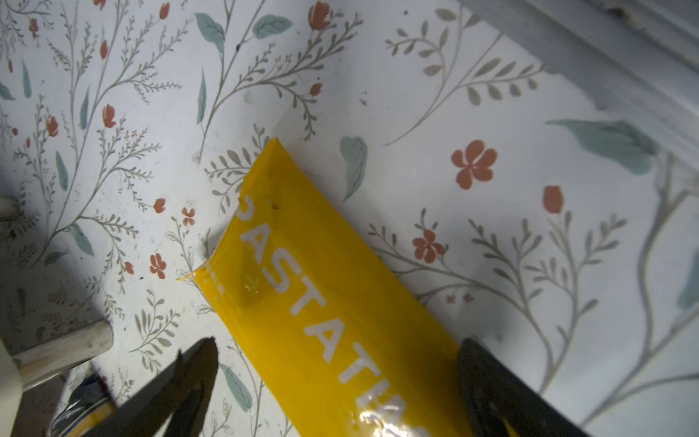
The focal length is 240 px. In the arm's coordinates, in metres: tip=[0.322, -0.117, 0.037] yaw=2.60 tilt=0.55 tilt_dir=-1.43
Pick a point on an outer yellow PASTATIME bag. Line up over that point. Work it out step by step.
Outer yellow PASTATIME bag: pixel (350, 354)
Spot straight below the gripper: (334, 352)
Offset right in the image ≈ 0.008 m
Offset up in the image ≈ 0.002 m
Image right, in the arm's axes = (cos(yaw), sin(yaw)) = (cos(2.60), sin(2.60)) = (-0.857, 0.516)
Image up, in the arm's axes = (-sin(yaw), cos(yaw)) = (-0.516, -0.857)
Move = offset right · image right + offset up · image up = 0.008 · (-0.857, 0.516) + 0.002 · (-0.516, -0.857) = (-0.008, 0.002) m
Target = tip + move = (0.322, -0.117) + (-0.008, 0.002) = (0.314, -0.115) m
Length of the move = √((-0.008)² + 0.002²) = 0.008 m
Already lined up (within 0.02 m)? 0.008 < 0.02, so yes
